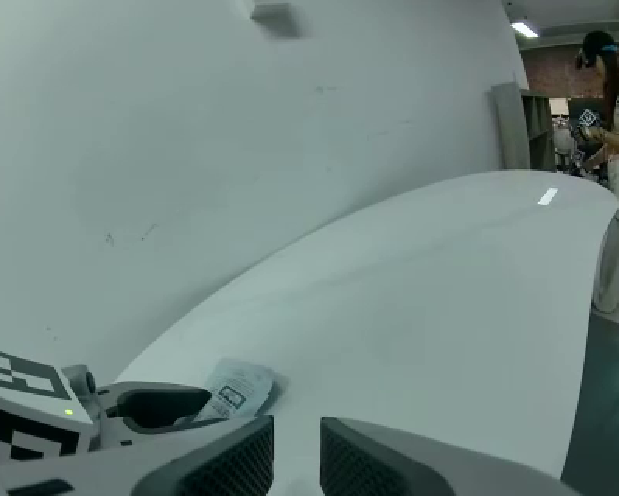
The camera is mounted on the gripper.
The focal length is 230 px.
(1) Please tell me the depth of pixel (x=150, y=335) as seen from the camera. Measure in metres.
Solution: 0.435 m
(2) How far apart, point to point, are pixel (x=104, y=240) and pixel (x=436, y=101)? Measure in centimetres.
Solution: 104.5 cm
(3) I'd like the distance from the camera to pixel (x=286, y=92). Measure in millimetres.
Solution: 521 mm
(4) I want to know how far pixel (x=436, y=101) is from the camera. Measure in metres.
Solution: 0.755 m
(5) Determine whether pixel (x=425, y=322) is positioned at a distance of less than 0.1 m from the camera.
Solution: No
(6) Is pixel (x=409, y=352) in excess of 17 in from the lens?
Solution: No
